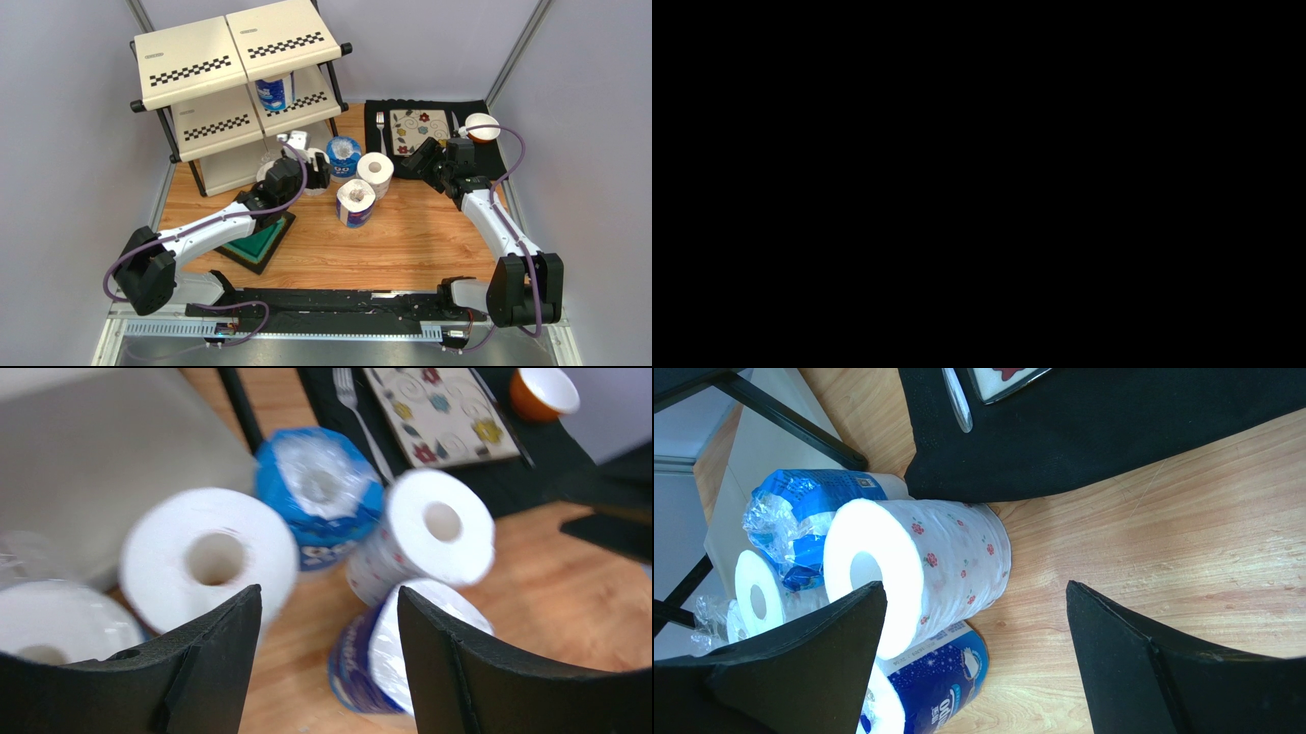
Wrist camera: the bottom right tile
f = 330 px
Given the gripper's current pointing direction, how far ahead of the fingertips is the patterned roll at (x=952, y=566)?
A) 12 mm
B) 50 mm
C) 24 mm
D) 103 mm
B
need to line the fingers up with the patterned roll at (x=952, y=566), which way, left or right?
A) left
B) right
A
